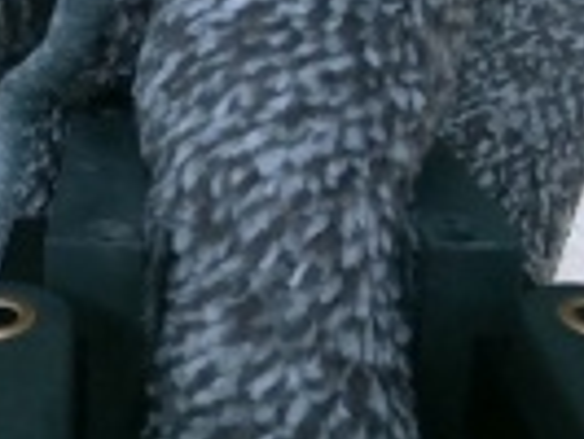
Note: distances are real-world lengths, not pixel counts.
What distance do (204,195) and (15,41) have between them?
0.098 ft

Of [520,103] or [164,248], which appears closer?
[164,248]

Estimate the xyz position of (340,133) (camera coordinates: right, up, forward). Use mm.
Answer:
(4, 7, 75)

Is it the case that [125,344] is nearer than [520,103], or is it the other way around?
[125,344]

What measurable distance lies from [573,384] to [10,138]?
0.05m

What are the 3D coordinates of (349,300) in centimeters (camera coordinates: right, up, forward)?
(0.4, -0.6, 7.4)

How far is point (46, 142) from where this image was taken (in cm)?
9.0

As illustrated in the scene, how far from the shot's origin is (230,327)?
7.3cm

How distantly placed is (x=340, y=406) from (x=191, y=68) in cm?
2.8

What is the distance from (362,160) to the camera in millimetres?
76

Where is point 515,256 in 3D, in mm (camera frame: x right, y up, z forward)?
(17, -3, 79)

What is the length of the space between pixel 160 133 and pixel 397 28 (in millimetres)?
21

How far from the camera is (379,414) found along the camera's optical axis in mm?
74

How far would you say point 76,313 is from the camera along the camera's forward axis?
7.3 centimetres

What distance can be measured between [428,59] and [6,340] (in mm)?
40

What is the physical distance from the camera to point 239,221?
0.243ft

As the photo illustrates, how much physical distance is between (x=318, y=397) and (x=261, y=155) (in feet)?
0.06

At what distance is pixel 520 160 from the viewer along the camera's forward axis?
0.360 feet

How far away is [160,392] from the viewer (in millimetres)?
75

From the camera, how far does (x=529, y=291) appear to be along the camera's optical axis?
80mm
